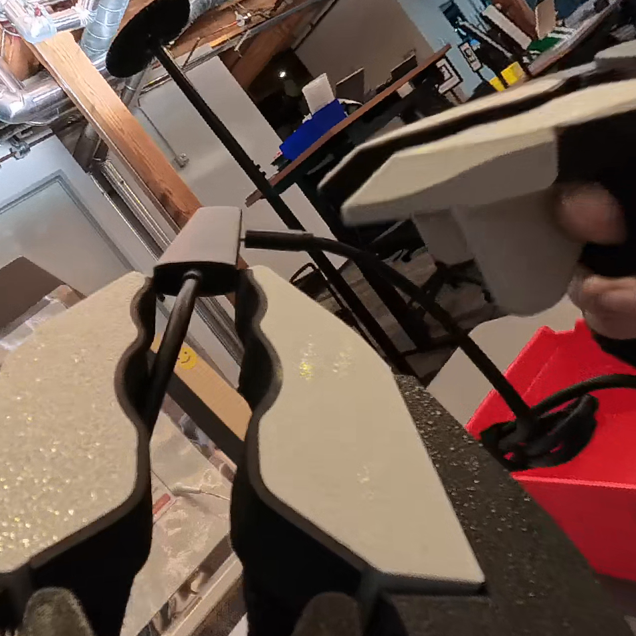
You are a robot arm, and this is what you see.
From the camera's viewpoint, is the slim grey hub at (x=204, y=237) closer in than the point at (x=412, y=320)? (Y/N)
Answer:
Y.
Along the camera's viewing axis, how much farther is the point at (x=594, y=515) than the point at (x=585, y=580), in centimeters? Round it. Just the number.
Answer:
33
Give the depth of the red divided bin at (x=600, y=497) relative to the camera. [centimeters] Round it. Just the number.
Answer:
39
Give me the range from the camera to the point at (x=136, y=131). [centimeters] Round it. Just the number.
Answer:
308
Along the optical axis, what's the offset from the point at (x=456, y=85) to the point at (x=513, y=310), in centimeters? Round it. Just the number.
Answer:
-505
